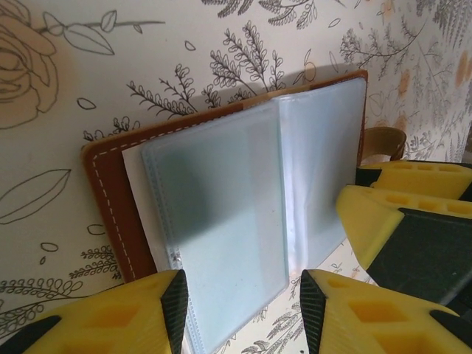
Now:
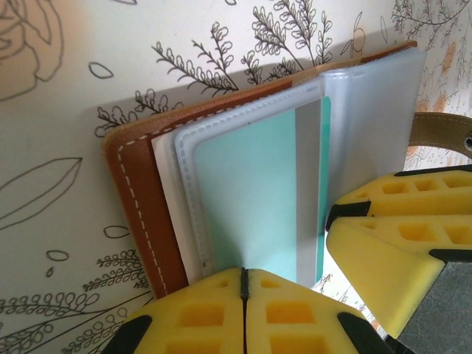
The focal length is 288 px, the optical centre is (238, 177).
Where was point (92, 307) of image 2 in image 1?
[76, 292]
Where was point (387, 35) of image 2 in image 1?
[337, 66]
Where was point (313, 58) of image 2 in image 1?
[267, 88]
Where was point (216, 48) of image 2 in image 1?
[179, 83]
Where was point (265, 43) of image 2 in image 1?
[222, 77]
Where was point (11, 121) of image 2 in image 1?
[18, 142]
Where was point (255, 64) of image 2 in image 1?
[214, 94]
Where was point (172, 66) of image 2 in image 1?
[143, 99]
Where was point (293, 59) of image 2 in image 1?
[248, 89]
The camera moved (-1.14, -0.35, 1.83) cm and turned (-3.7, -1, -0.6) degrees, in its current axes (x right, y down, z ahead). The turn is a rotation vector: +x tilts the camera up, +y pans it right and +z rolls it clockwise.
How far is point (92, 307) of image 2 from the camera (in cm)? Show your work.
Match in image 1: (76, 292)
Lens distortion: small
With the camera's turn undone = (76, 292) rotated by (3.7, 1, 0.6) degrees = (85, 268)
Shift in y = 268 - 307 = -39 px
Pixels from centre = 268 - 177 = 91 px
Depth = (focal length · move down - pixels from centre · move ahead) / shift = (288 · (-0.35) - 91 · 1.83) / (-39) = (-100.8 - 166.53) / (-39) = -267.33 / (-39) = 6.9 cm
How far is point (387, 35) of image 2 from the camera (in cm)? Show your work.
Match in image 1: (337, 66)
Lens distortion: small
With the camera's turn undone = (337, 66) rotated by (3.7, 1, 0.6) degrees = (347, 44)
Shift in x = 347 - 387 = -40 px
Pixels from centre = 347 - 238 = 109 px
Depth = (focal length · move right - pixels from centre · move ahead) / shift = (288 · (-1.14) - 109 · 1.83) / (-40) = (-328.32 - 199.47) / (-40) = -527.79 / (-40) = 13.2 cm
